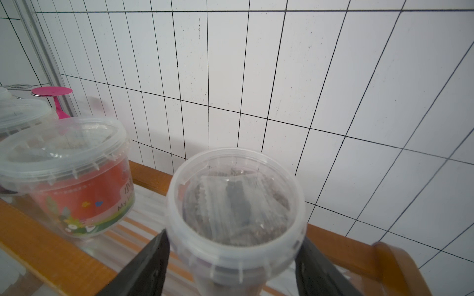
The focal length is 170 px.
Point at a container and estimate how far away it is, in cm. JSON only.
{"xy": [65, 160], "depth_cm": 9.5}
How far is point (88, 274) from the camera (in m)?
0.10
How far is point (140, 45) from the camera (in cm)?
38.2
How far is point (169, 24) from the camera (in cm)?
33.1
